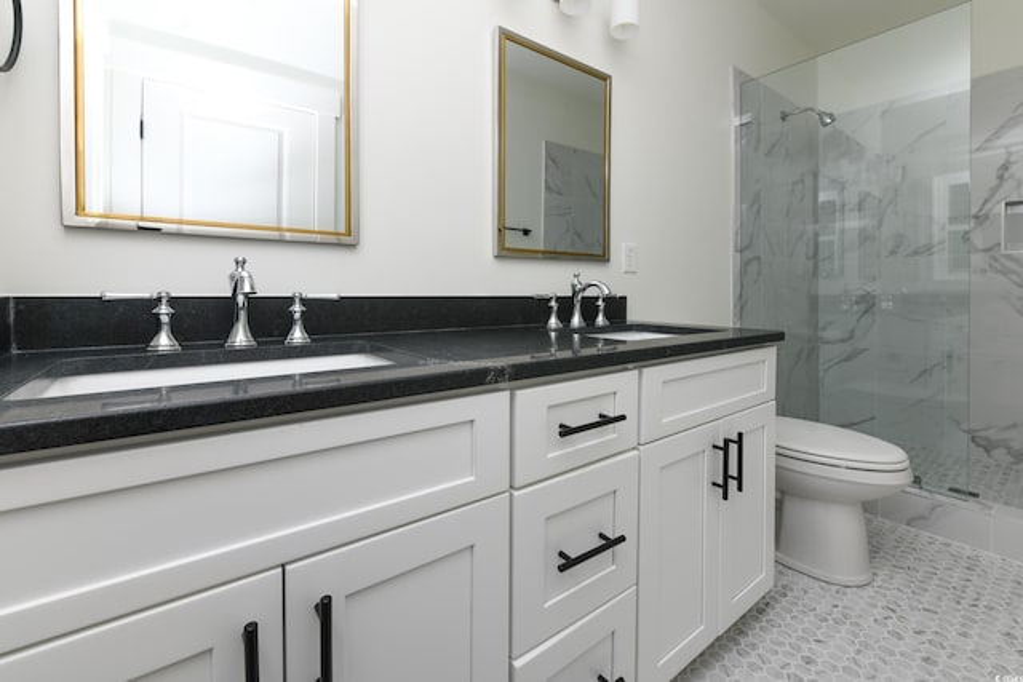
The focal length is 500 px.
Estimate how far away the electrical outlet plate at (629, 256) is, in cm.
181.0
